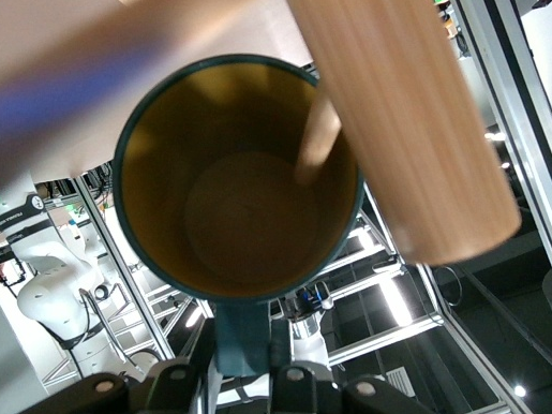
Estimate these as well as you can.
Need the farther of point 317,265 and point 489,370 from the camera.
Answer: point 489,370
quick check: point 407,191 or point 165,156 closer to cam?
Answer: point 407,191
Guess how far point 209,153 is from the lens. [cm] Number only.
Answer: 16.3
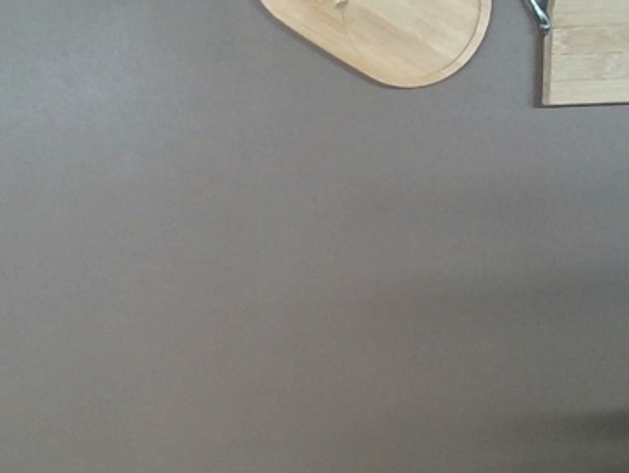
Guess how far point 95,327 is from the lens. [cm] Number only.
Answer: 62.1
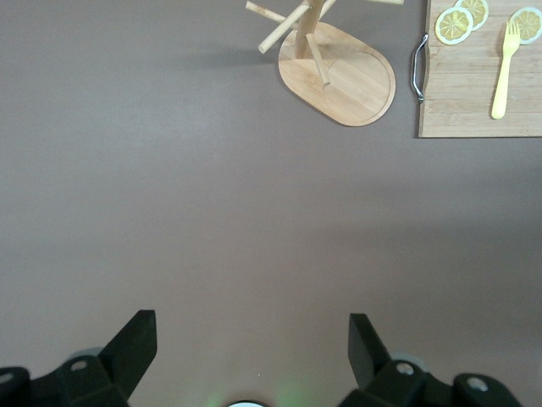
Guess how far point 158,338 is from the lens. [cm] Number only.
Answer: 67.7
